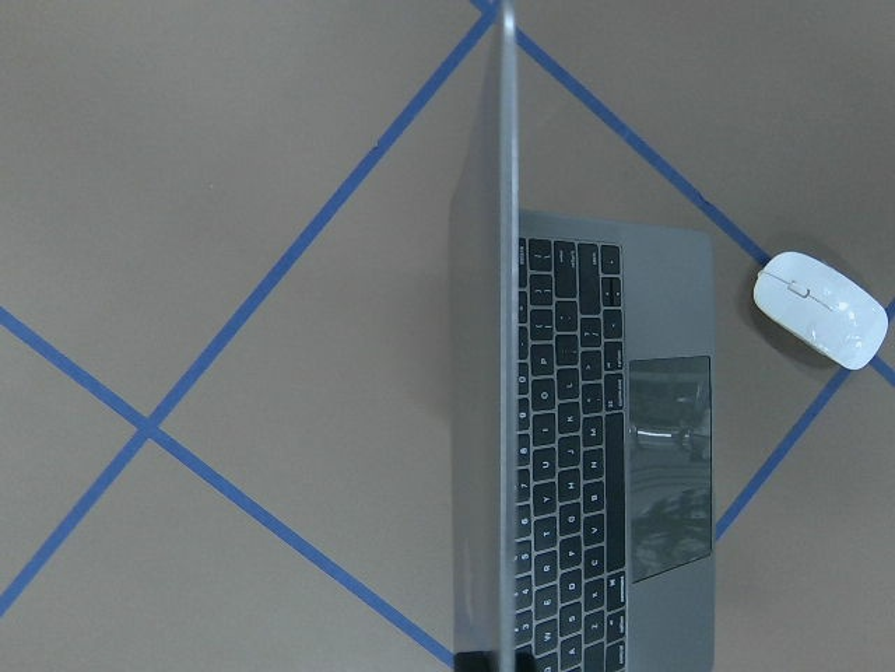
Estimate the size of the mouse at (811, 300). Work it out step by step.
True size ≈ 10.9 cm
Edge pixels: (763, 268), (878, 345)
Apparent size = √((878 − 763)² + (345 − 268)²) = 138 px
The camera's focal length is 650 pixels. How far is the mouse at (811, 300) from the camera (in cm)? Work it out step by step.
Distance = focal length × true size ÷ apparent size = 650 × 10.9 ÷ 138 = 51.3 cm
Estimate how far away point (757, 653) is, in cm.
53.3
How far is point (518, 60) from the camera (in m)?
0.493
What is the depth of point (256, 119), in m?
0.476
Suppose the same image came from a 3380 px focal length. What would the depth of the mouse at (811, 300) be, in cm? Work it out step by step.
Distance = focal length × true size ÷ apparent size = 3380 × 10.9 ÷ 138 = 267.0 cm
